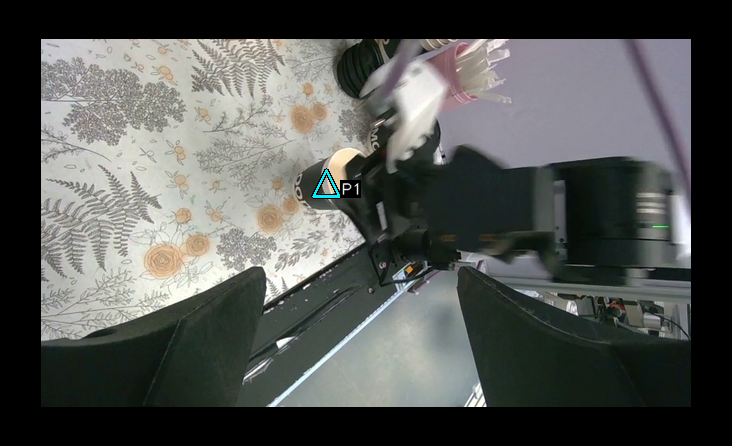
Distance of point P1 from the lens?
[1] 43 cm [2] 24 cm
1
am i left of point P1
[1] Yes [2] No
2
